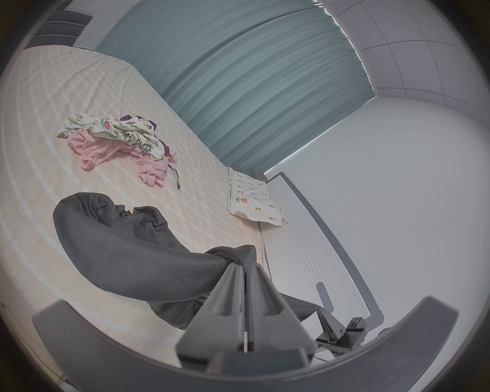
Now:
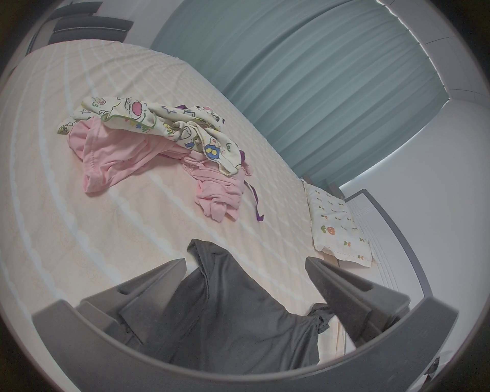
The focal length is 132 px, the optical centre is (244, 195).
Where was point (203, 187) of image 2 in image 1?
[142, 168]
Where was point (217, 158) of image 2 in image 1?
[150, 151]
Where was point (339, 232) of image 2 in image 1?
[251, 201]
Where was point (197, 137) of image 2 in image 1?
[138, 140]
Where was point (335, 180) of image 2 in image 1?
[261, 167]
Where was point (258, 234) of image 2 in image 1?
[178, 196]
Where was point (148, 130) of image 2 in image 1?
[114, 137]
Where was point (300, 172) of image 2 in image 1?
[230, 162]
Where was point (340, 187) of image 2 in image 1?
[264, 173]
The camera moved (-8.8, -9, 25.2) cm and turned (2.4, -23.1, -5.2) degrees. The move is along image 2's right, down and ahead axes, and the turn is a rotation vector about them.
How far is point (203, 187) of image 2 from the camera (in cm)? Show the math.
Same point in image 1: (142, 168)
Lens distortion: too large to triangulate
Estimated depth ≈ 26.4 cm
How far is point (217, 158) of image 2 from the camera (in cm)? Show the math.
Same point in image 1: (150, 151)
Lens distortion: too large to triangulate
Estimated depth ≈ 27.1 cm
